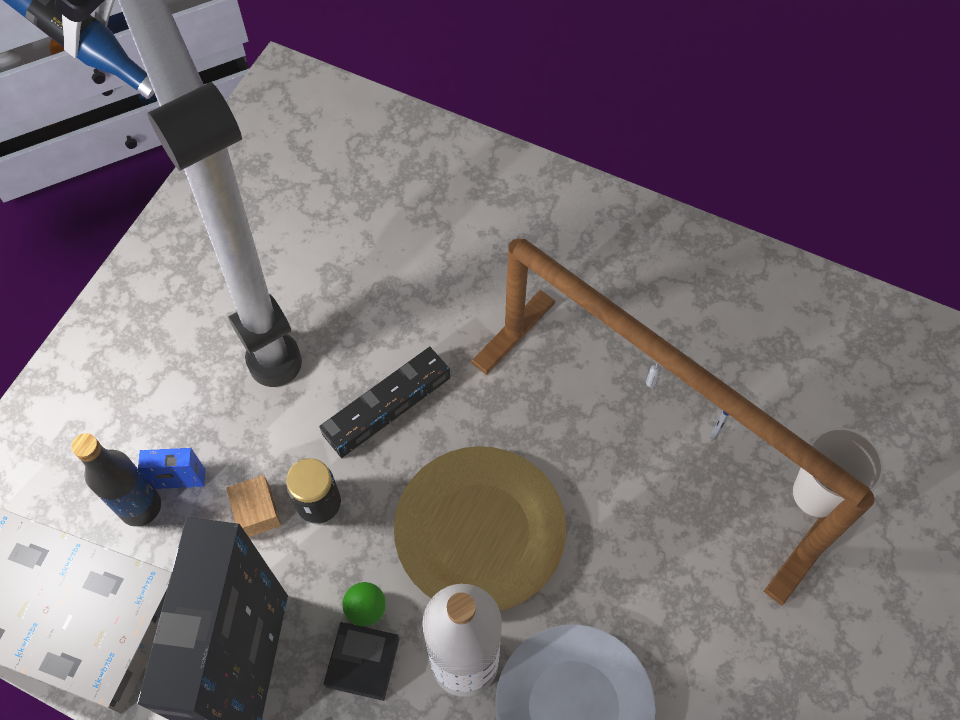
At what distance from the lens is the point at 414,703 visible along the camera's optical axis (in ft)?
4.47

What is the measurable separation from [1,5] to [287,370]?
3.533 feet

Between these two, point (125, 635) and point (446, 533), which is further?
point (446, 533)

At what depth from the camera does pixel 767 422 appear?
125.7 centimetres

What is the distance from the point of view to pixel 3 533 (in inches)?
55.26

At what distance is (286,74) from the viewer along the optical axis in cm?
181.7

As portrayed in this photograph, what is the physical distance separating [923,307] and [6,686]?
1.88 m

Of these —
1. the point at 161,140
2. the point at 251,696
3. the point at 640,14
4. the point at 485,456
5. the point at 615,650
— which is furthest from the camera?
the point at 640,14

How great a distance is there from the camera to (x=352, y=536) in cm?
145.8

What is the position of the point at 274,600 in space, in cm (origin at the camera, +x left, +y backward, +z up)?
(26.0, -134.4, -30.5)

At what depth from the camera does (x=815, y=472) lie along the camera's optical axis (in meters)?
1.24

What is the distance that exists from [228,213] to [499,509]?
23.07 inches

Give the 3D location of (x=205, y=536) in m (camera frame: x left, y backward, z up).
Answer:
(0.292, -1.128, -0.188)

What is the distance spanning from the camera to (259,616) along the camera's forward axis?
127.4cm

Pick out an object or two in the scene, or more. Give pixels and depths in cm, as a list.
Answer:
- bottle [463, 638]: 113.2 cm
- box [361, 661]: 135.6 cm

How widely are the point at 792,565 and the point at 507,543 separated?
38.5cm

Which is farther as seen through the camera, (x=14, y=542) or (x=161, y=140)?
(x=14, y=542)

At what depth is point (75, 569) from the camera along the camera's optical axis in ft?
4.54
